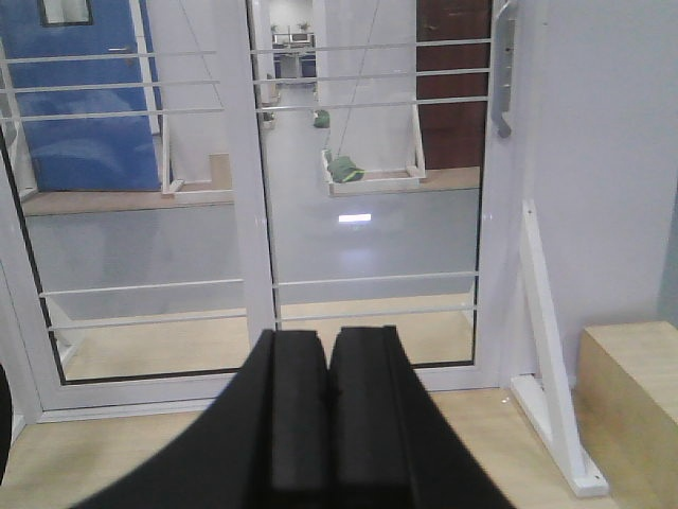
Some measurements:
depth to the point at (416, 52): 1.25m
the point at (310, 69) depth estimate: 1.26m
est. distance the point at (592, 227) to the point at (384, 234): 0.56m
